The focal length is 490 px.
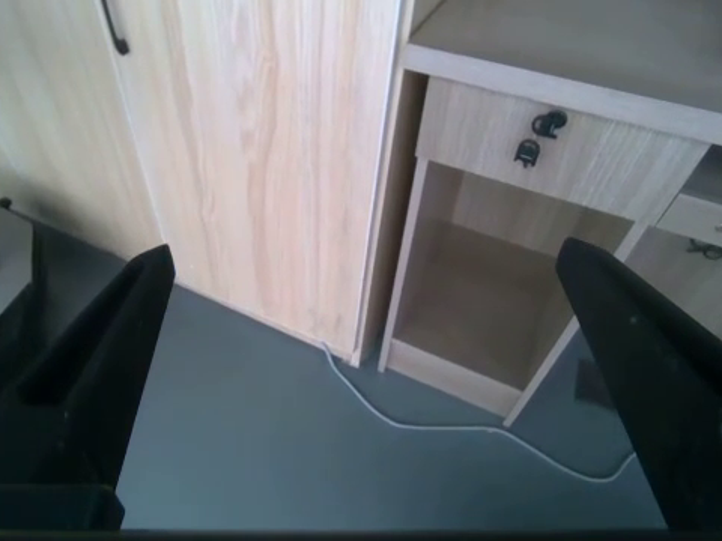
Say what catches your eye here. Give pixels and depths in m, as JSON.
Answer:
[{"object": "locked drawer", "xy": [543, 136], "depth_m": 0.539}, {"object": "floor", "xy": [439, 414], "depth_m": 0.970}]

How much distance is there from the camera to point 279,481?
84.8cm

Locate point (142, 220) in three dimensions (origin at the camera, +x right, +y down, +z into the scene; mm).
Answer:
(-421, -96, 921)

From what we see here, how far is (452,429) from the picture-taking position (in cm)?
95.1

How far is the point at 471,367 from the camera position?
91.1 cm

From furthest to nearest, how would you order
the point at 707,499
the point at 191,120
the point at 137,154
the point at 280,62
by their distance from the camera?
the point at 137,154, the point at 191,120, the point at 280,62, the point at 707,499

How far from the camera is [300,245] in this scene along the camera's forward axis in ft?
2.602

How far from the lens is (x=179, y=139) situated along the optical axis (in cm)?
73.7

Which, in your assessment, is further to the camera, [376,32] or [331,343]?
[331,343]

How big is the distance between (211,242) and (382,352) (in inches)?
15.12

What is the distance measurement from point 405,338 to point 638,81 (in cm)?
56.2

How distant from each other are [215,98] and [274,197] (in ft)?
0.534

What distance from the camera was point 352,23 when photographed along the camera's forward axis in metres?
0.534

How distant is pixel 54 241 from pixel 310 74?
873mm

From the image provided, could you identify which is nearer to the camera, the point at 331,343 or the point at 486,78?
the point at 486,78

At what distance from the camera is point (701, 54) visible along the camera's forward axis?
0.553 meters

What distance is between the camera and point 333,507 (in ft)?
2.742

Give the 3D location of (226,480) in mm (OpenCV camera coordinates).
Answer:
(-234, 365, 837)
